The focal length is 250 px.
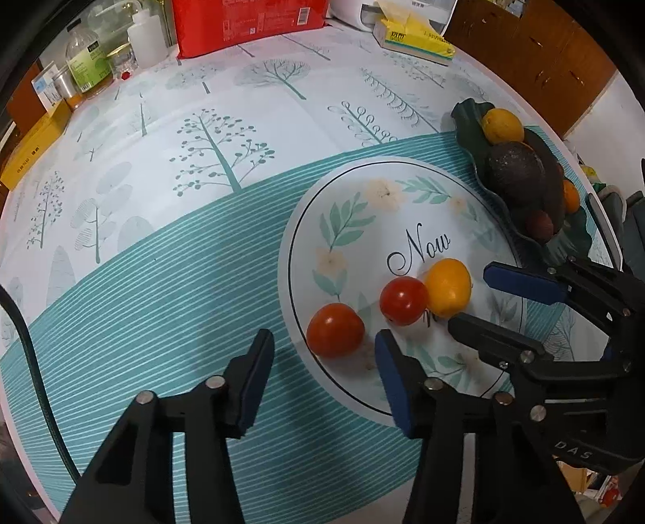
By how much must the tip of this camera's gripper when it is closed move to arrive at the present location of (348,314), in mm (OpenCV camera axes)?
(14, -14, -9)

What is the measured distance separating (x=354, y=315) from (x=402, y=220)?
0.084 meters

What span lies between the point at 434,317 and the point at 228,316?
0.417 ft

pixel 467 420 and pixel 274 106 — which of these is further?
pixel 274 106

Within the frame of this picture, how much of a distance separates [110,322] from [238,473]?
0.130 meters

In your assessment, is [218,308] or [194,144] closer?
[218,308]

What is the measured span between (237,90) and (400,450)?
0.349 m

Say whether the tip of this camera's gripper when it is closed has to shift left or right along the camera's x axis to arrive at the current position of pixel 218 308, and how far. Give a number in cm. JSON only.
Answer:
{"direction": "left", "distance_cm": 6.0}

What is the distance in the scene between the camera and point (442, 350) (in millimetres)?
141

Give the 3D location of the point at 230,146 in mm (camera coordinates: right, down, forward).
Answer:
(-74, -104, 175)

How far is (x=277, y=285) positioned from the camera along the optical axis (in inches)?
5.67

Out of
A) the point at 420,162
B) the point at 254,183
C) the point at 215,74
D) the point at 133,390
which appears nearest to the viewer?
the point at 133,390

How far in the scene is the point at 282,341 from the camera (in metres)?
0.134

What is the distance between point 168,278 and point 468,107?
0.339 meters

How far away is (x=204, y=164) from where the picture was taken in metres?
0.168

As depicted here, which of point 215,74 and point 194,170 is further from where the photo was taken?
point 215,74

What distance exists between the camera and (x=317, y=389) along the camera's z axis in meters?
0.128

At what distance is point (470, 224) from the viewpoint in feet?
0.572

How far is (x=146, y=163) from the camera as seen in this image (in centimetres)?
16.5

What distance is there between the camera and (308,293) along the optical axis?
0.144 m

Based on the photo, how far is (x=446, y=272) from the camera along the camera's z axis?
0.423ft

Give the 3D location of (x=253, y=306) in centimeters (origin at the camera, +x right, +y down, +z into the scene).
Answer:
(-3.9, 1.9, 13.9)

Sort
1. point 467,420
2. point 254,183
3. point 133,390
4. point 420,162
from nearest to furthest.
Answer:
point 467,420 → point 133,390 → point 254,183 → point 420,162

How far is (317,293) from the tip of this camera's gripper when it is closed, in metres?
0.027

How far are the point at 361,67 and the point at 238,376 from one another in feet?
1.194

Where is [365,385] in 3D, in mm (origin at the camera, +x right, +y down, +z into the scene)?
(26, 64, 130)

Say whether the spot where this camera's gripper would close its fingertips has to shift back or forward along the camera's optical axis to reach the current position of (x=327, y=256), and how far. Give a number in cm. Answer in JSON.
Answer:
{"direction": "forward", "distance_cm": 2.2}
